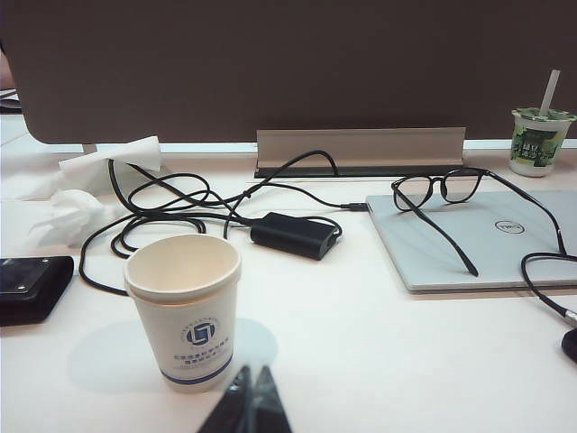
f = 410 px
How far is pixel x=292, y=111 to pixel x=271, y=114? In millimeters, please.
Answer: Roughly 38 millimeters.
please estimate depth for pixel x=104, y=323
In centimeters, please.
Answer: Roughly 35.7 centimeters from the viewpoint.
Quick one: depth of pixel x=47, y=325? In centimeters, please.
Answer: 35.5 centimeters, roughly.
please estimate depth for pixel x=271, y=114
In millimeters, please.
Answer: That's 743 millimeters.
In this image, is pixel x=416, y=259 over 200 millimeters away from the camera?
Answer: yes
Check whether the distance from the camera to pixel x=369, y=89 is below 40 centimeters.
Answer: no
